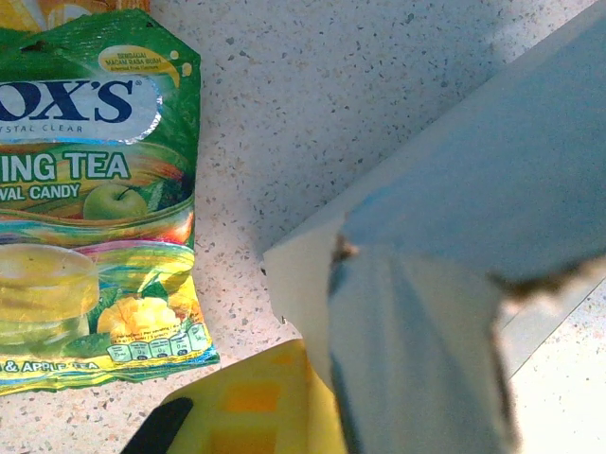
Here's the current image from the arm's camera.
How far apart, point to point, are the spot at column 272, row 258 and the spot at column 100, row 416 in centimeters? 11.9
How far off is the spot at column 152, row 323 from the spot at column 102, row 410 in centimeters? 7.1
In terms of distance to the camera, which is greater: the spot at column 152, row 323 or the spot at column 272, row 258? spot at column 272, row 258
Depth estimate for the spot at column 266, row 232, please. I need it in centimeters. 20.2
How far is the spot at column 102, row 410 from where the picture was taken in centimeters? 18.4
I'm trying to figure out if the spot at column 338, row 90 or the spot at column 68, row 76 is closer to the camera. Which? spot at column 68, row 76
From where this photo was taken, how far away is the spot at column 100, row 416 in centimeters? 18.4
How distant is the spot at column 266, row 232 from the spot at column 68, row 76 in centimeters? 11.4
